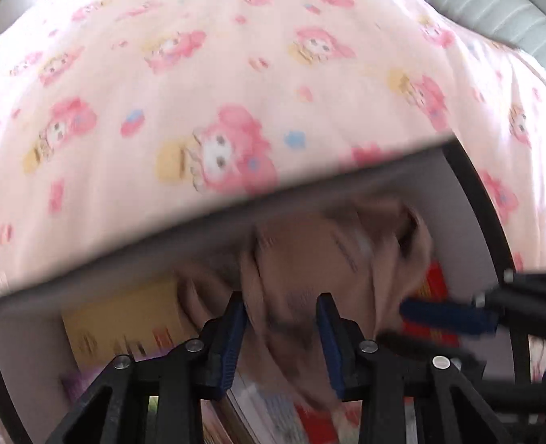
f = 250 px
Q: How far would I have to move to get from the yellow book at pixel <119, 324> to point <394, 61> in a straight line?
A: About 14.8 inches.
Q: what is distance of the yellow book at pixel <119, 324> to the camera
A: About 4.6 inches.
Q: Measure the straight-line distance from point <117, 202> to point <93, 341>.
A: About 3.7 inches.
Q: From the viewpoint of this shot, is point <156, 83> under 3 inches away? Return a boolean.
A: False
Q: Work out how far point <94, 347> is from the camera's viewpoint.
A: About 4.3 inches.
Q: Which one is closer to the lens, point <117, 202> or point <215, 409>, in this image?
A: Point <215, 409>.
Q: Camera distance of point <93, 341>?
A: About 4.3 inches.
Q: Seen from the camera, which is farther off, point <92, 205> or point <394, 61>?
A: Point <394, 61>.
